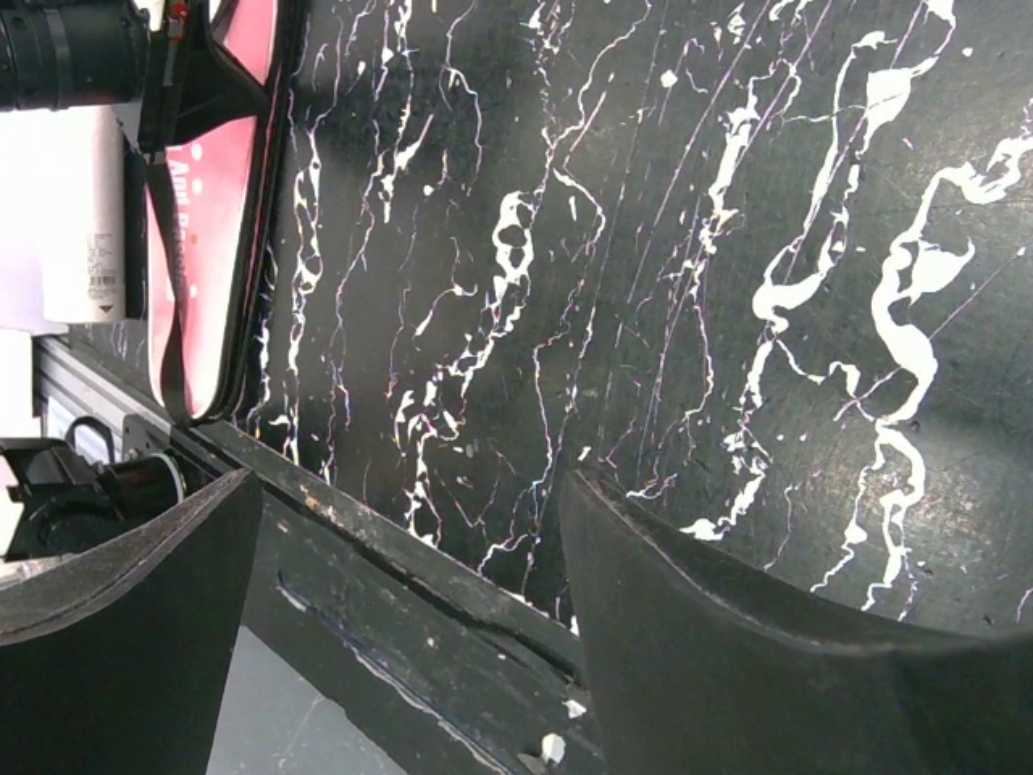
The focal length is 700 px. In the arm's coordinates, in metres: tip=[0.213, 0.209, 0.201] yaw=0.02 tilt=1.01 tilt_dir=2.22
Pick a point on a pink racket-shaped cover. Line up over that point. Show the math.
Pink racket-shaped cover: at (221, 165)
Going straight down, the gripper lands at: (728, 408)
Error right in the image ≈ -0.337 m
Error up in the image ≈ 0.141 m
Image right, in the arm's axes = (cos(yaw), sin(yaw)) = (cos(0.02), sin(0.02)) = (1.000, 0.020)
Image up, in the arm's axes = (-sin(yaw), cos(yaw)) = (-0.020, 1.000)
Move = error right · image right + error up · image up = -0.337 · (1.000, 0.020) + 0.141 · (-0.020, 1.000) = (-0.340, 0.134) m
Goal = tip + move = (0.213, 0.209) + (-0.340, 0.134) = (-0.127, 0.343) m
Distance to move = √((-0.340)² + 0.134²) = 0.365 m
Lined up already (within 0.02 m)? 0.365 ≥ 0.02, so no
